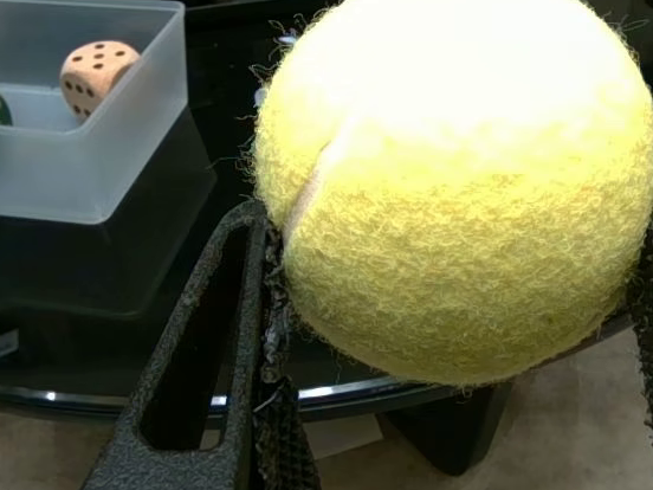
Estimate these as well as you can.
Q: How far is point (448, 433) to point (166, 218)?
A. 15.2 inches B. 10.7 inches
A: A.
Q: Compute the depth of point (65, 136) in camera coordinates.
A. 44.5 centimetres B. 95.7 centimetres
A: A.
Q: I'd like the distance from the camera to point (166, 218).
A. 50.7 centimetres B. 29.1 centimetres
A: A.
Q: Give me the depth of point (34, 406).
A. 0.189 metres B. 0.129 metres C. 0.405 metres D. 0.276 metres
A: C.
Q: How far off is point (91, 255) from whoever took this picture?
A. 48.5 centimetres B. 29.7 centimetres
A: A.
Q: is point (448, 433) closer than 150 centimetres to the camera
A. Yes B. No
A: A.
